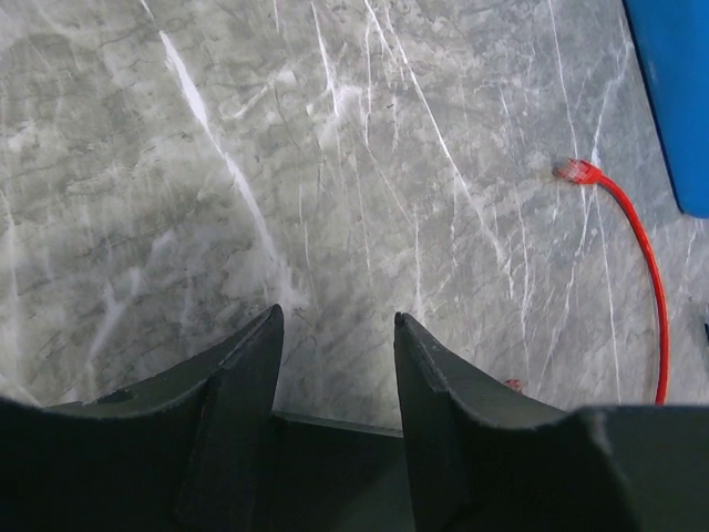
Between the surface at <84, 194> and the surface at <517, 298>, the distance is 20.7 centimetres.
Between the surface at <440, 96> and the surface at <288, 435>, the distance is 17.3 centimetres.
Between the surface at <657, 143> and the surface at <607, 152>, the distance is 10.3 centimetres.
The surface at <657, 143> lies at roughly 38.2 centimetres from the camera.
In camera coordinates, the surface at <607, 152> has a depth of 32.3 centimetres.
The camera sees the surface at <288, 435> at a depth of 14.9 centimetres.
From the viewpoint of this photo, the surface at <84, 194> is 12.4 centimetres away.
